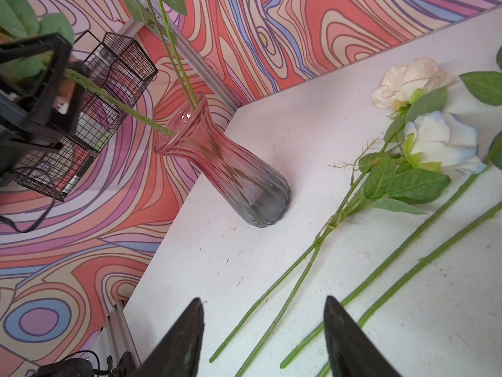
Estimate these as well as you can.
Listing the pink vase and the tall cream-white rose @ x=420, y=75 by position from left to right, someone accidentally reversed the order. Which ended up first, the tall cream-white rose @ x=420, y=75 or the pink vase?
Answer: The tall cream-white rose
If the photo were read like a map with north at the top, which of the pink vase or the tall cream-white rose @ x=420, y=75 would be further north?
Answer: The tall cream-white rose
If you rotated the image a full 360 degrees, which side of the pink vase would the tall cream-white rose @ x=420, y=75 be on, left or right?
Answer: Right
